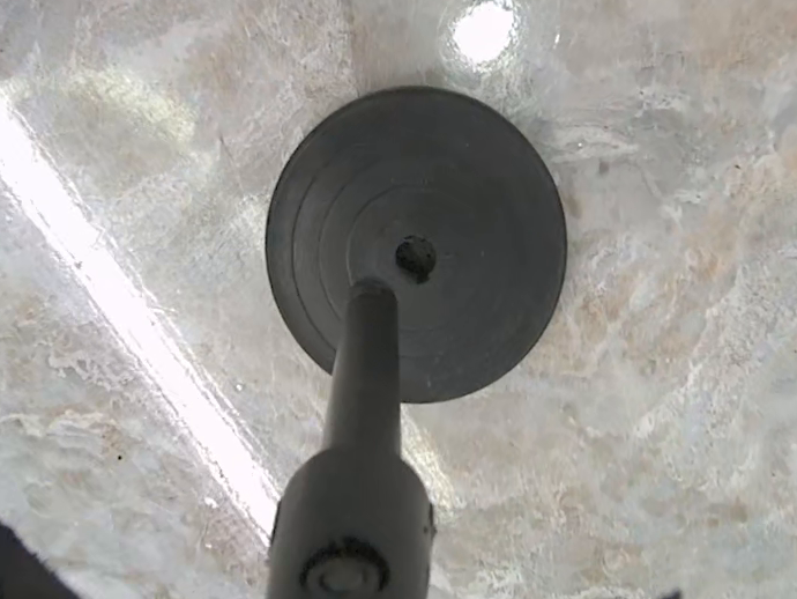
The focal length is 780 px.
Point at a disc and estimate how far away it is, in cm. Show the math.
Position in the image: (415, 197)
Edges: (276, 184), (556, 298)
Size in pixels = sqrt((556 - 276)^2 + (298 - 184)^2) = 302 px
Physical size: about 11.3 cm
Distance = focal length * physical size / size in pixels = 780 * 11.3 / 302 = 29.2 cm
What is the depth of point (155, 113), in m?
0.293
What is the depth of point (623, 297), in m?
0.309
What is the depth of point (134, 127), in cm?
29.3
